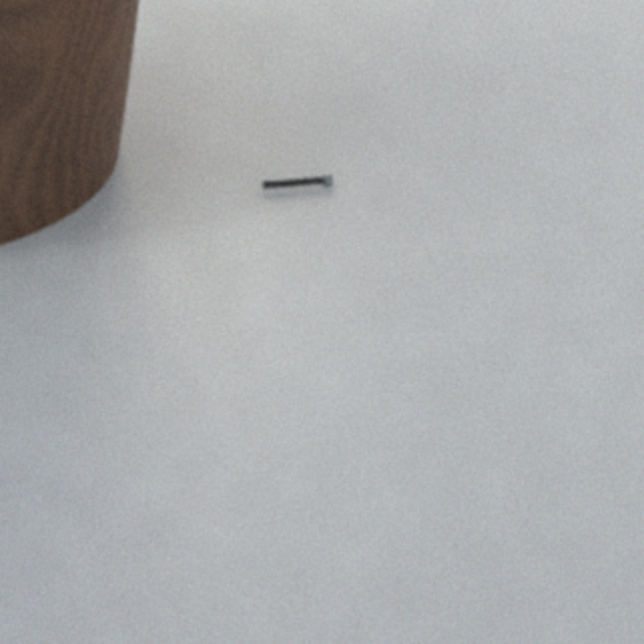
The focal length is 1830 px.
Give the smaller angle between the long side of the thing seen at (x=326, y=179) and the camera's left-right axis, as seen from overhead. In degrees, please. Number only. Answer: 13
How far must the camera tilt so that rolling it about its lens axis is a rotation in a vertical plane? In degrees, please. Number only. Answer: 32
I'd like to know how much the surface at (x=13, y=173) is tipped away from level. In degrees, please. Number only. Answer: 81
